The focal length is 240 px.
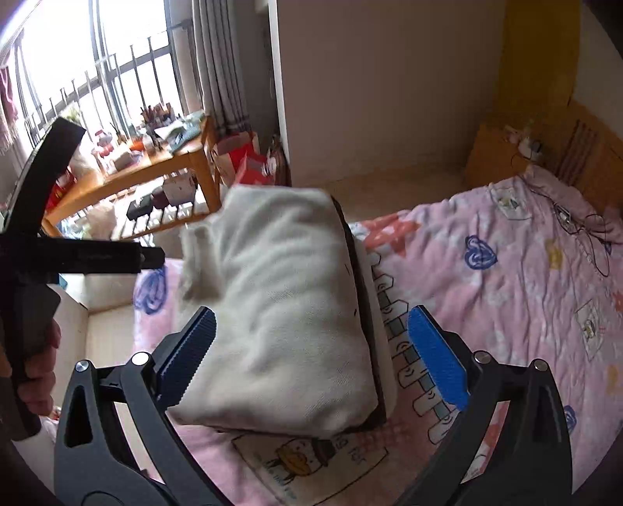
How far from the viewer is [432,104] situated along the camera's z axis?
1129 millimetres

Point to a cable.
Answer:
(584,233)

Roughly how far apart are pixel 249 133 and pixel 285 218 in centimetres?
130.1

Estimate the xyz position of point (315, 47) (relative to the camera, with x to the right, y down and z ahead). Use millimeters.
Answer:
(10, -817, 763)

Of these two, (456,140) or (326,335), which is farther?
(456,140)

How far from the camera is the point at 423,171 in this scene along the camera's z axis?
4.833ft

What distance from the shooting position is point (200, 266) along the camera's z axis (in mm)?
290

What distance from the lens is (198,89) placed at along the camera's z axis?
3.635ft

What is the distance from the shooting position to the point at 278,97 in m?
0.994

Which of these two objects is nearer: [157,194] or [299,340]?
[299,340]

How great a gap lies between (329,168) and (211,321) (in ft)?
4.068

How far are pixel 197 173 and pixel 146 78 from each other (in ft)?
2.812

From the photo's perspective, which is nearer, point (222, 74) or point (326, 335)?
point (326, 335)

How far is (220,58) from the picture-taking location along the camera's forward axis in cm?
95.2

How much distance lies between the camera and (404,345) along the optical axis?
37.3cm

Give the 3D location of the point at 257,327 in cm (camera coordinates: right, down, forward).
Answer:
(-5.2, 8.1, 21.1)

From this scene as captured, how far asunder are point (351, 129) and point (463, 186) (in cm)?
91.1

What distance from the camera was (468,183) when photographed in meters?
1.402
